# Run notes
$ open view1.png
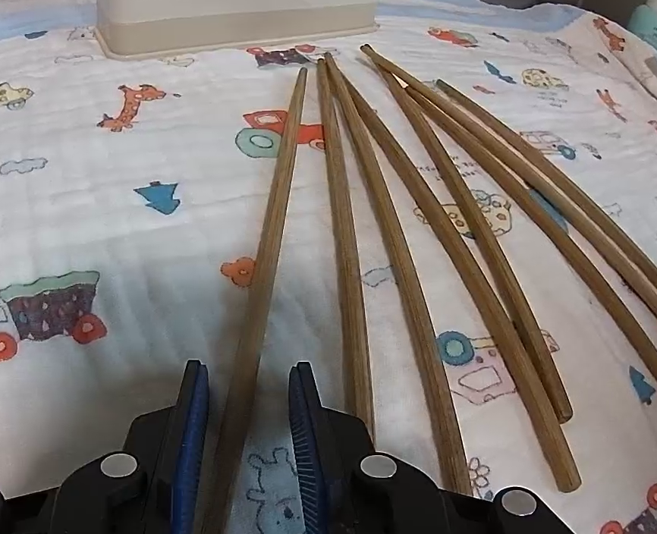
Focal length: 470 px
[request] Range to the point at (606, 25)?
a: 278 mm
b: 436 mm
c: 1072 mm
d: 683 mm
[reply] b
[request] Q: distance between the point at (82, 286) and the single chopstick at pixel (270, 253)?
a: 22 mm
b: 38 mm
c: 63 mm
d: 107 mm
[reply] c
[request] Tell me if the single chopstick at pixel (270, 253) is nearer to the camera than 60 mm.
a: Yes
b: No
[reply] b
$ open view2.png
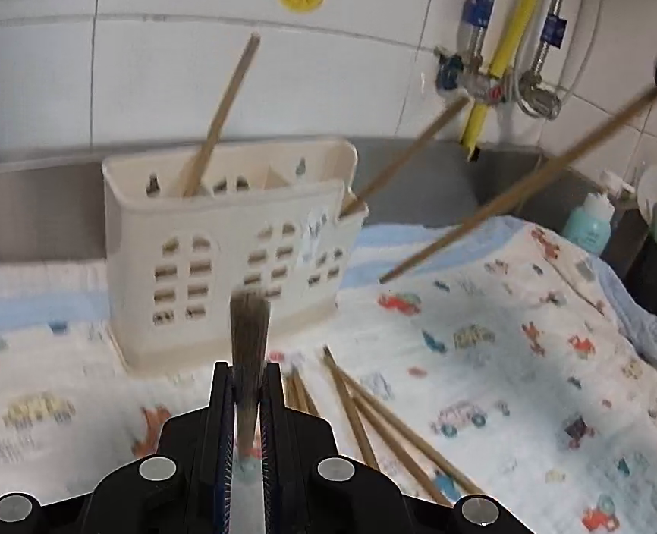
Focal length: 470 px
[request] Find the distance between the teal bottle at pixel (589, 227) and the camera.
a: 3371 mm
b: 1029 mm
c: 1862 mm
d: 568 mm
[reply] d
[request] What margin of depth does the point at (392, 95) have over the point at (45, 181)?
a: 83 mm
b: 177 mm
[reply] b
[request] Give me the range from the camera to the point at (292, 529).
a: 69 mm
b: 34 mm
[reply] a
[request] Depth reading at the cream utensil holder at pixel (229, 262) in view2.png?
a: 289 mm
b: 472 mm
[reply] a
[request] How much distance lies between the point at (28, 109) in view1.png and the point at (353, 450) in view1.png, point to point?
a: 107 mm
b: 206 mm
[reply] b
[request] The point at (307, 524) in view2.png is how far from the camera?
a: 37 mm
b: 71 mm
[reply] b
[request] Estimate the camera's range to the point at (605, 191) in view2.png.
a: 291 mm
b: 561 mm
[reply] b
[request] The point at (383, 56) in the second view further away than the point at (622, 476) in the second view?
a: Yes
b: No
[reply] a
